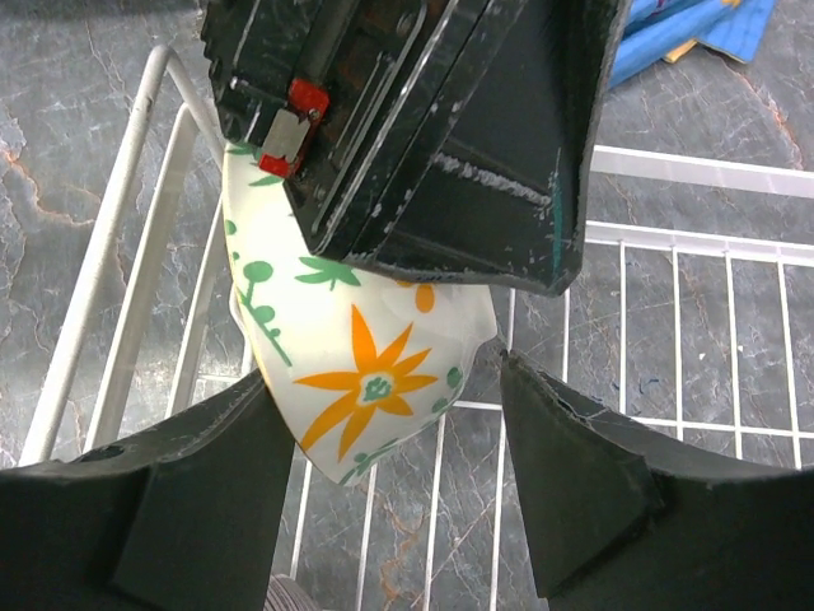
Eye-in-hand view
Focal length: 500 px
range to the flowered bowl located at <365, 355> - 0.12 meters
